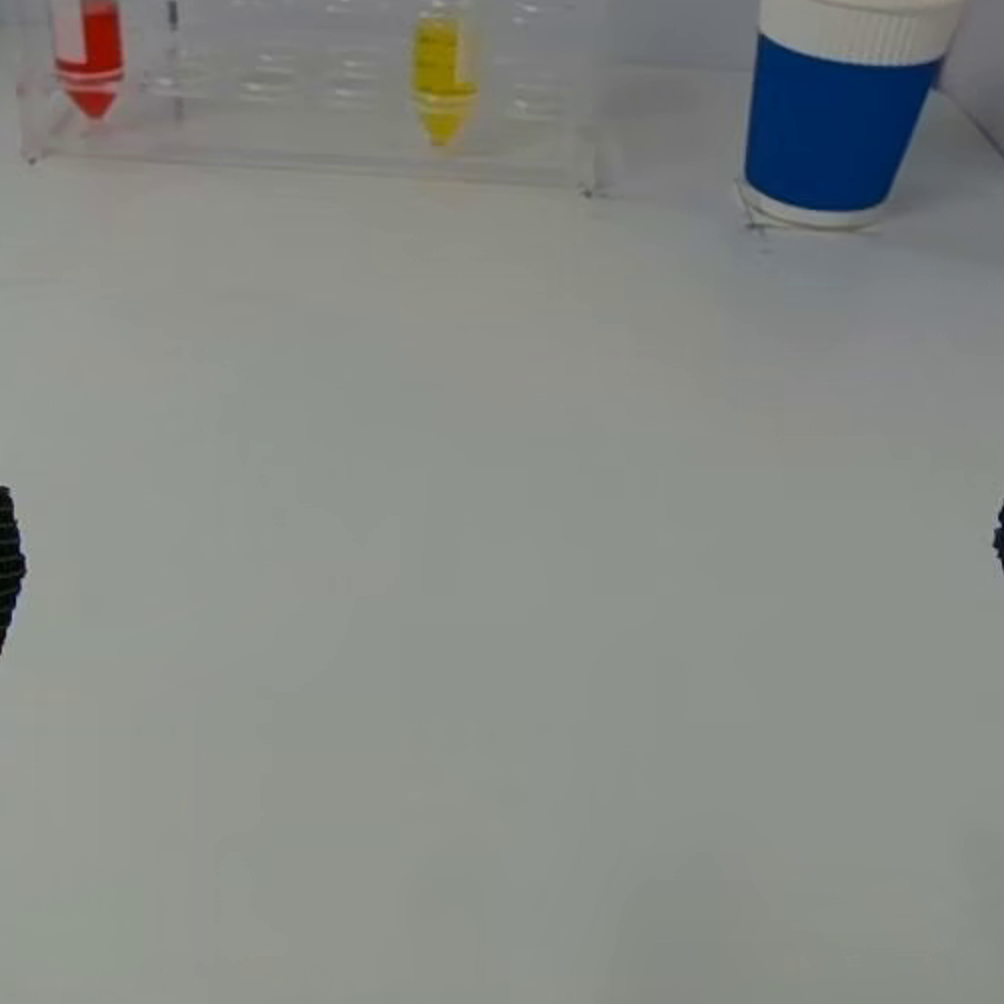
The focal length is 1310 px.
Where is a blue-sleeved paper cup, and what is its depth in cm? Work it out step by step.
Pixel: (857, 13)
Opposite edges: (754, 79), (925, 95)
Size in pixels = √((925 − 754)² + (95 − 79)²) = 172 px
Real size ≈ 6.2 cm
Depth = focal length × real size ÷ size in pixels = 1310 × 6.2 ÷ 172 = 47.2 cm
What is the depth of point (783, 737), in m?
0.293
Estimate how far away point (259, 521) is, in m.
0.347
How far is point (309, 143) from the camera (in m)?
0.540
